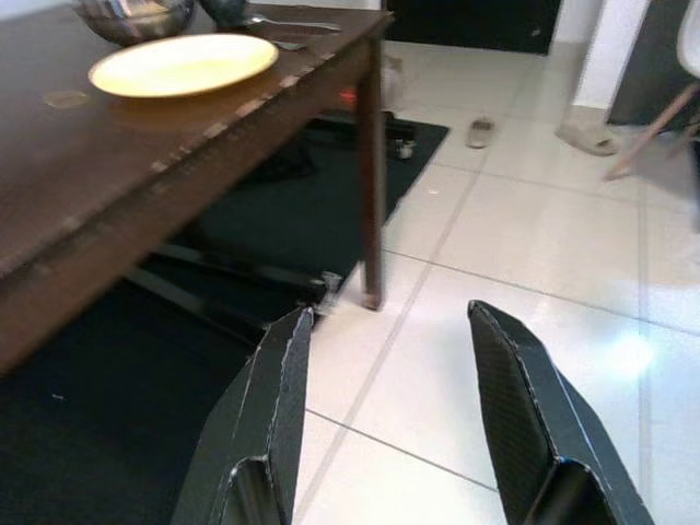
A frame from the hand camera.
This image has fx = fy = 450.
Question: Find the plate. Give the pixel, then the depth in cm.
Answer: [183, 65], 54.7cm

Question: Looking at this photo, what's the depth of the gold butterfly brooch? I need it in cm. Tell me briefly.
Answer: I don't see a gold butterfly brooch.

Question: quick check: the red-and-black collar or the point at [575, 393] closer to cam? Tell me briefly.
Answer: There isn't a red-and-black collar in this view.

